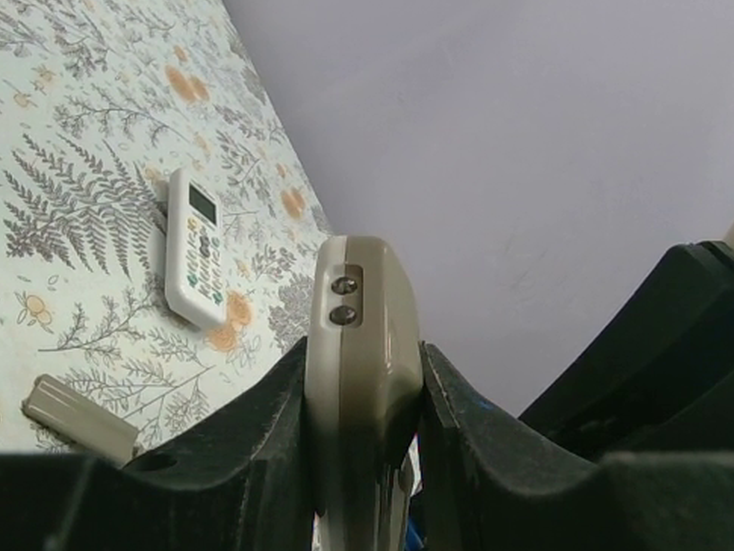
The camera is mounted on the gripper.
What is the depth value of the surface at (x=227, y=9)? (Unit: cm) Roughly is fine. Approx. 88 cm
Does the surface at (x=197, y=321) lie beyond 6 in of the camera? Yep
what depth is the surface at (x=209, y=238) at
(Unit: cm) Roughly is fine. Approx. 44 cm
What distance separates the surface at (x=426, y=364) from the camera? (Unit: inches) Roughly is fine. Approx. 5 in
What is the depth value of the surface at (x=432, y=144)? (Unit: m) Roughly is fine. Approx. 0.80 m
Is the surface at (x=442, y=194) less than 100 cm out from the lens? Yep
